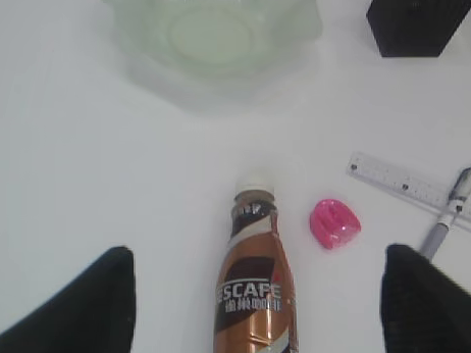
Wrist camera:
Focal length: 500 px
[request] Edge to edge, how wide is the pink sharpener near x=334, y=224? Round it.
[reply] 4cm
[request] distance from camera to the bottle near x=255, y=332?
a: 5cm
b: 17cm
c: 9cm
d: 32cm
[reply] d
[request] Can you tell how far the pink sharpener near x=334, y=224 is from the camera?
a: 42cm
b: 13cm
c: 76cm
d: 23cm
[reply] a
[request] How far apart, point to point, are the bottle near x=255, y=332 and the pink sharpener near x=334, y=224?
a: 3cm
b: 6cm
c: 1cm
d: 13cm
[reply] d
